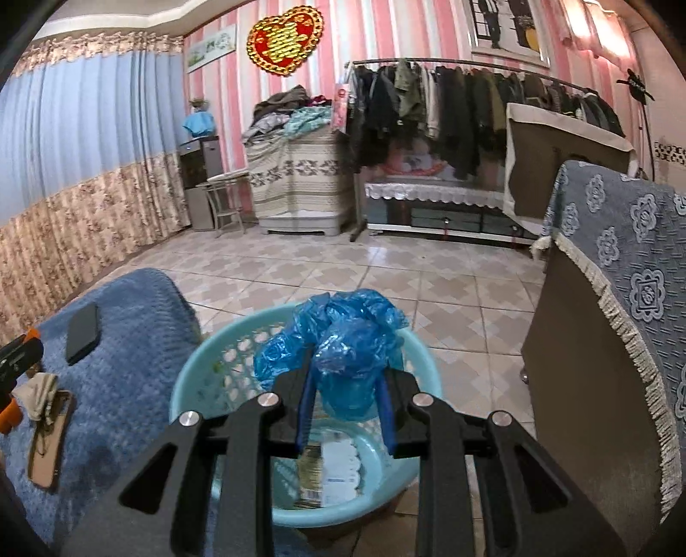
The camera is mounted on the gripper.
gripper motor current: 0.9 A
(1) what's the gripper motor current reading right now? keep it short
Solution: 0.9 A
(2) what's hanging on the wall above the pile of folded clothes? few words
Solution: a red and gold heart decoration
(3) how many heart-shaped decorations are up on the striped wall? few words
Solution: just one
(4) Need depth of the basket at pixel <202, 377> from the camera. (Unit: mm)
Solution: 237
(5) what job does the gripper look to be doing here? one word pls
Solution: Tidying
